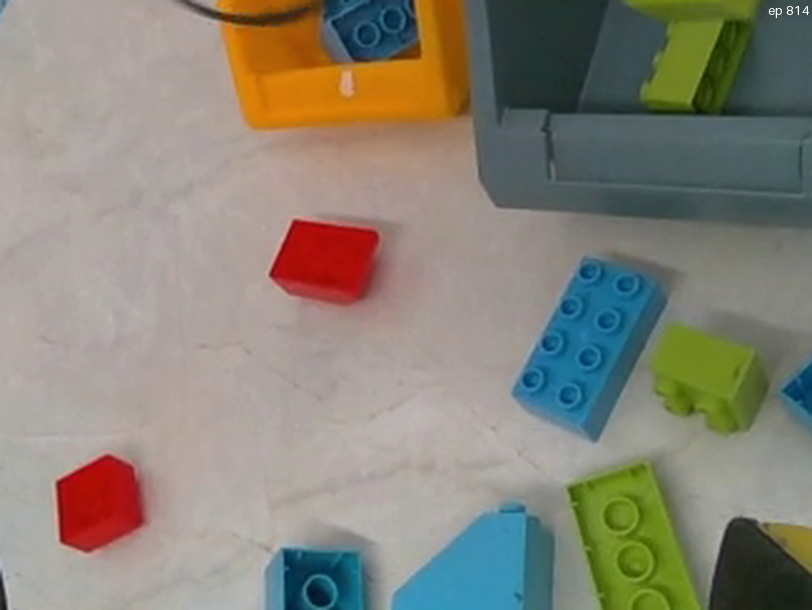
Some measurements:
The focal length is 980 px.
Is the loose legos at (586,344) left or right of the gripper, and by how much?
0.089 meters to the right, more or less.
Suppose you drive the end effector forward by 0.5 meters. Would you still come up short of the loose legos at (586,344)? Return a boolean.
false
